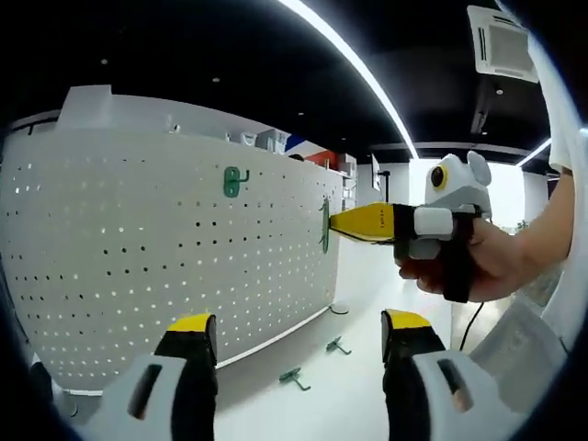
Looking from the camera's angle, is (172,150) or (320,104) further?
(320,104)

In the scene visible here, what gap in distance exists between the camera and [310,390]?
0.225 meters

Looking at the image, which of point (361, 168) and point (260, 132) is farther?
point (361, 168)

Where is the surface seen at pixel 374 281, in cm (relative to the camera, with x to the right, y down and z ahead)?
(30.7, 22.6, 70.6)

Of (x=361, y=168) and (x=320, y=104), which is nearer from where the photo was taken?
(x=320, y=104)

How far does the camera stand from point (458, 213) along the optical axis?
119 mm

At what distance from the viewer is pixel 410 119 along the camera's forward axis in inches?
118.92

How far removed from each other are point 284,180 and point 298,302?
0.262 meters

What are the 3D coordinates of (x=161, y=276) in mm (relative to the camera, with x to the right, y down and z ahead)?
(-170, 65, 195)

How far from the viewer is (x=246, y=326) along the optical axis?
30.5 centimetres

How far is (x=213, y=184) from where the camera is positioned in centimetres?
24.2

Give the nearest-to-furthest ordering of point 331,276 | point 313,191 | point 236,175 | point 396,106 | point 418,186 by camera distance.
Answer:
point 236,175 < point 313,191 < point 331,276 < point 396,106 < point 418,186

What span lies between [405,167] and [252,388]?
5984mm

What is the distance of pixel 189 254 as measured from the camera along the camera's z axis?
0.738 ft

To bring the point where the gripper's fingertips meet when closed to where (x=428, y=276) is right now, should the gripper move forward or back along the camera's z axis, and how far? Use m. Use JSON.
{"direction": "forward", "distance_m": 0.034}

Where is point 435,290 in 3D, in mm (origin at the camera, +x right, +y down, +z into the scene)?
(150, 72, 163)

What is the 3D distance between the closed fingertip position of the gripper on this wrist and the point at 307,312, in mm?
359

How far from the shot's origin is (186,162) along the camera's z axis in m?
0.208

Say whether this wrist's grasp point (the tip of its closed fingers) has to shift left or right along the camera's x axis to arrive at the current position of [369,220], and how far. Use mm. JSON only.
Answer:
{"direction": "right", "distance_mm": 56}

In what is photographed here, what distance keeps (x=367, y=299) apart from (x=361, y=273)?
253mm

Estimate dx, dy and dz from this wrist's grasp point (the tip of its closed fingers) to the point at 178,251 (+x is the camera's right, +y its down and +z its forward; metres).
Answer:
(-0.147, -0.016, 0.089)

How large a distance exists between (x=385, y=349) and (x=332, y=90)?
3.139 m

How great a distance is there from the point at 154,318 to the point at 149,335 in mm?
32

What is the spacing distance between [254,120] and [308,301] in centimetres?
334.7

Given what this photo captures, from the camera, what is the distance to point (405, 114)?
2861mm

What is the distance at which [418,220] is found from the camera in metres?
0.125

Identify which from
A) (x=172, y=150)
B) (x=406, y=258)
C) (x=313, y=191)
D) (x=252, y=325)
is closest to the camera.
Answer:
(x=406, y=258)
